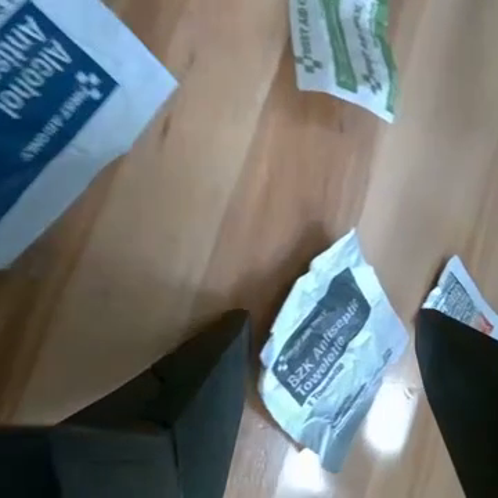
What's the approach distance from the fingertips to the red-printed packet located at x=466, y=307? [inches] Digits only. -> 1.8
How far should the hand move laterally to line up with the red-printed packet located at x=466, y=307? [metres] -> right 0.050
